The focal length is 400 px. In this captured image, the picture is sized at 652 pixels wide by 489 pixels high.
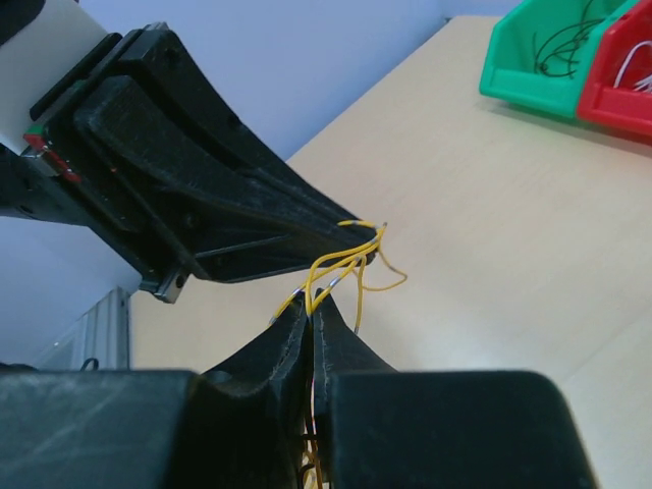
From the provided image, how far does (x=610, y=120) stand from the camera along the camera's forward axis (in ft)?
1.054

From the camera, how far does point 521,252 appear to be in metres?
0.327

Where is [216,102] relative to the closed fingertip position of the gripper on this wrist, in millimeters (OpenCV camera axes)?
(-40, -78, 15)

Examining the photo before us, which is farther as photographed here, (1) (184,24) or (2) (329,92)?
(2) (329,92)

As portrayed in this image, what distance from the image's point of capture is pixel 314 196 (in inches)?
6.90

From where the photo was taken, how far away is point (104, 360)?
56.4 centimetres

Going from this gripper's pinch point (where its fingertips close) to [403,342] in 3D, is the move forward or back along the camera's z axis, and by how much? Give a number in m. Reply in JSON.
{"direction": "forward", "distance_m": 0.184}

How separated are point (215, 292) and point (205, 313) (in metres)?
0.030

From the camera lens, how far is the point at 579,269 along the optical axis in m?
0.293

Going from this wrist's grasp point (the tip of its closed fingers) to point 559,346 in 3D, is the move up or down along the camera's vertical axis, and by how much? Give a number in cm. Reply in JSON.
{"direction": "down", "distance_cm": 4.8}

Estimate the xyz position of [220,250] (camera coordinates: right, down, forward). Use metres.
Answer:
(-0.048, 0.001, 0.181)

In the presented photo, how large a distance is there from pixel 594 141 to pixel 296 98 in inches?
17.55

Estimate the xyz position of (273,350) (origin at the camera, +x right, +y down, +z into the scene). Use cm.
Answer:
(-1.2, 2.3, 8.9)

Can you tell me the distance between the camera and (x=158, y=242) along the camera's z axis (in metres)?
0.184

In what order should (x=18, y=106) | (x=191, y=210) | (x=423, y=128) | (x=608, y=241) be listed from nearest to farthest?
(x=18, y=106) → (x=191, y=210) → (x=608, y=241) → (x=423, y=128)

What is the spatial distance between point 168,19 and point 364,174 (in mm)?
342

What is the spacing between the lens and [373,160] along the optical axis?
52.0cm

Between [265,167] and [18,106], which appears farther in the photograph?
[265,167]

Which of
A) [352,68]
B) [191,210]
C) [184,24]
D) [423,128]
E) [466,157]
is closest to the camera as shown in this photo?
[191,210]

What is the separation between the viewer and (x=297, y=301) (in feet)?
0.421

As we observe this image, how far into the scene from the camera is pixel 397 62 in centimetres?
69.9

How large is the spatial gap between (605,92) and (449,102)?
0.682 feet

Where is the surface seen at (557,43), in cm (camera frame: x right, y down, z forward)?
(25.3, -22.5, 43.8)

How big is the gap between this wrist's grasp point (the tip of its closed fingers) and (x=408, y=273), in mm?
240

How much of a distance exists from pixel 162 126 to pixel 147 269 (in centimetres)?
6.9

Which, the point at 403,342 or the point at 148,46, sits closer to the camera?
the point at 148,46

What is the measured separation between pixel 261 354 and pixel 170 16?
0.599 meters
